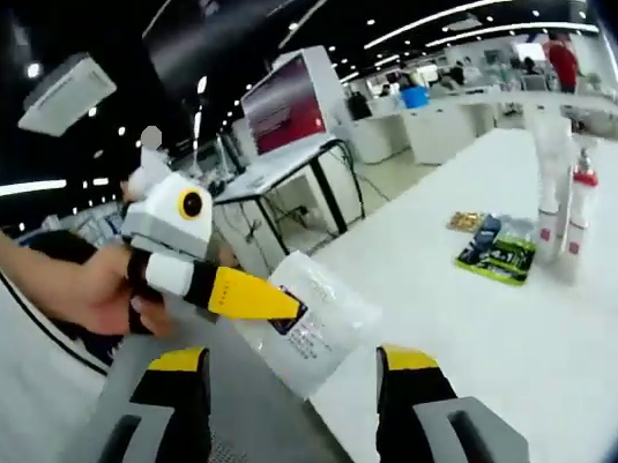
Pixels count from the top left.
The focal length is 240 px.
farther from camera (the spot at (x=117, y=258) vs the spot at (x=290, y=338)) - the spot at (x=117, y=258)
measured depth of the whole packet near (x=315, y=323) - 4.6 in
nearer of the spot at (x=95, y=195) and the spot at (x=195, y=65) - the spot at (x=195, y=65)
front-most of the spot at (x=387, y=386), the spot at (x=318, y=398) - the spot at (x=387, y=386)
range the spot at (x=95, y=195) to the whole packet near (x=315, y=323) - 246.0 in
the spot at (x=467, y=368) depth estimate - 6.8 in
